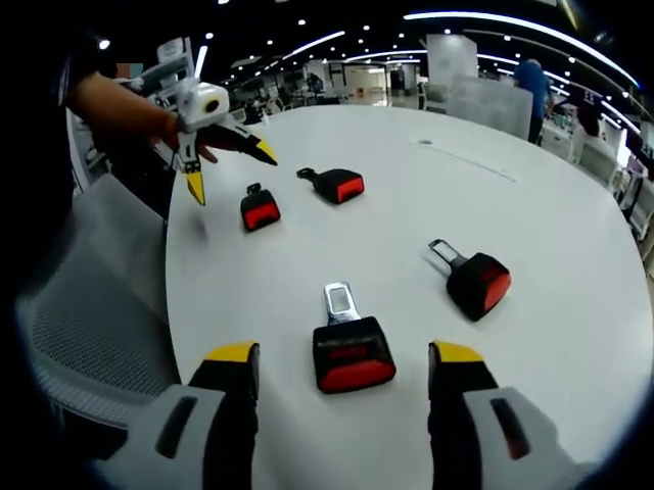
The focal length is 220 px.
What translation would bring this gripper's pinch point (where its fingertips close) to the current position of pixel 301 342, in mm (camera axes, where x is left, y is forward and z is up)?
(30, 30, -10)

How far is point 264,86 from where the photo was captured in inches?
186.64

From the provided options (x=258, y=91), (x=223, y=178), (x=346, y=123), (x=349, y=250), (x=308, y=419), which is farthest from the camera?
(x=258, y=91)

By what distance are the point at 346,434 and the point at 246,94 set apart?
710.6 cm

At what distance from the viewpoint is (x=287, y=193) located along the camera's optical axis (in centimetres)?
33.4

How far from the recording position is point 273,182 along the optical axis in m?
0.379

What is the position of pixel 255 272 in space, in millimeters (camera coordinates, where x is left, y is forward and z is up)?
(84, 217, -24)

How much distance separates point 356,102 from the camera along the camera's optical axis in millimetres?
5174

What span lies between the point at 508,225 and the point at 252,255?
329 mm

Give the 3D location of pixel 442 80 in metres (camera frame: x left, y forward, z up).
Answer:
(-2.295, 3.071, 3.611)

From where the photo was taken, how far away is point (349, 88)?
493.2cm

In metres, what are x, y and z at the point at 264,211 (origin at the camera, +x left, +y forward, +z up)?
(0.090, 0.263, 0.048)

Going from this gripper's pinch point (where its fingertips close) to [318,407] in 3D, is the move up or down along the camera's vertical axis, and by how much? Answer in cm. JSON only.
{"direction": "down", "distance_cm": 4.5}

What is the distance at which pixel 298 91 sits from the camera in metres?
4.652

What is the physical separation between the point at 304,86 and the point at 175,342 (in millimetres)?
6702

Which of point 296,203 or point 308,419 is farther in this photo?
point 296,203

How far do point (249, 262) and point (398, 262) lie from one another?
158 mm

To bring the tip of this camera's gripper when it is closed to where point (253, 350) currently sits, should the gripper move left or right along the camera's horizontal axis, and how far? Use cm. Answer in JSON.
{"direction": "left", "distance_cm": 4.6}

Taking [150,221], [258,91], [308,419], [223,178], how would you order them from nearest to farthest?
[308,419] → [150,221] → [223,178] → [258,91]

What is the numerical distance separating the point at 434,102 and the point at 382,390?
3170mm

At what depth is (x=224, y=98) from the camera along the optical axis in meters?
0.223

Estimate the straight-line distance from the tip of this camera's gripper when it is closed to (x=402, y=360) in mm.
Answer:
48

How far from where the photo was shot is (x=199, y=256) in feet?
0.820

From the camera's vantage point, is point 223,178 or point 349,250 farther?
point 223,178

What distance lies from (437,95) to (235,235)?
3111 mm

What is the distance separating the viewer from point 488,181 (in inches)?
12.06
